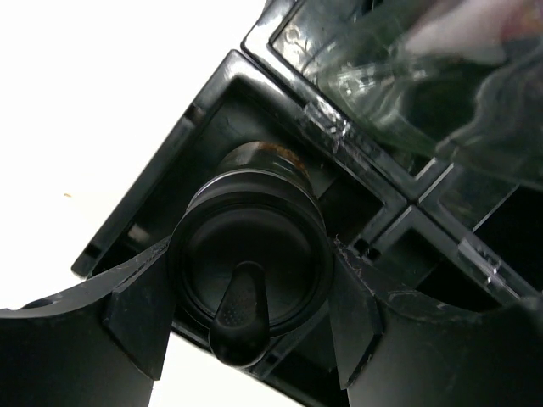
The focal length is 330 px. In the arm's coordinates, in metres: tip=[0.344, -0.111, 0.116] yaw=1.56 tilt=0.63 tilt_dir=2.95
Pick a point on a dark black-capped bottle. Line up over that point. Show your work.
Dark black-capped bottle: pixel (250, 264)
Spot straight below the gripper: (253, 244)
Offset right in the picture: about -0.004 m
Offset up in the picture: about 0.006 m (measured parallel to the ground, though from here the point appears below the landing spot)
Picture right, in the arm's axes = (cos(yaw), sin(yaw)) = (cos(1.56), sin(1.56)) = (0.011, 1.000)
Picture up, in the arm's axes = (-sin(yaw), cos(yaw)) = (-1.000, 0.011)
Move = offset right * picture right + offset up * picture up = -0.004 * (0.011, 1.000) + 0.006 * (-1.000, 0.011) = (-0.006, -0.004) m
New position = tip + move = (0.344, -0.111) + (-0.006, -0.004) = (0.338, -0.115) m
Distance to move = sqrt((-0.006)^2 + (-0.004)^2) = 0.007 m
Lined up before the move (within 0.02 m)? 0.007 < 0.02, so yes
